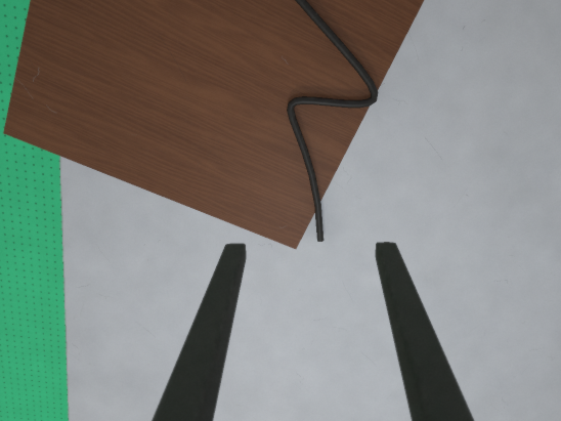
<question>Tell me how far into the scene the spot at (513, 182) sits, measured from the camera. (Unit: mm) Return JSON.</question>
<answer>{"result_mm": 429}</answer>
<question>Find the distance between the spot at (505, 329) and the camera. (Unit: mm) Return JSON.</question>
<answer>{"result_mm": 499}</answer>
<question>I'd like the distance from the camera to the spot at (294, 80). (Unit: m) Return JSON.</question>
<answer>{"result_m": 0.397}</answer>
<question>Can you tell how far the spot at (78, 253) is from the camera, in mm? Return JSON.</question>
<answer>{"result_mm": 474}</answer>
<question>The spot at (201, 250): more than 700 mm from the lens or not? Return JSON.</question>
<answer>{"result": false}</answer>
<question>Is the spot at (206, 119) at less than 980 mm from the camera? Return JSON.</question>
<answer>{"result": true}</answer>
